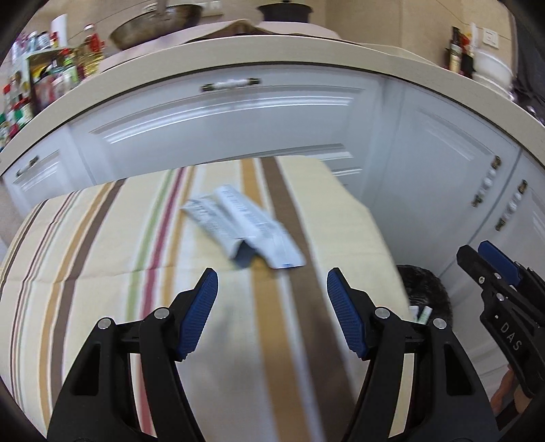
| depth reading for the bin at [425, 285] | 41.1 cm |
| distance the spot at pixel [128, 159] to the bin at [425, 285] | 78.4 cm |
| camera range to the striped tablecloth at [102, 258] | 19.5 cm |
| the spot at pixel [128, 159] minus the spot at pixel [179, 200] depth | 11.9 cm |
| camera depth of the spot at pixel [181, 233] | 22.5 cm |
| which nearer the spot at pixel [141, 297] vs the spot at pixel [262, 162] | the spot at pixel [141, 297] |
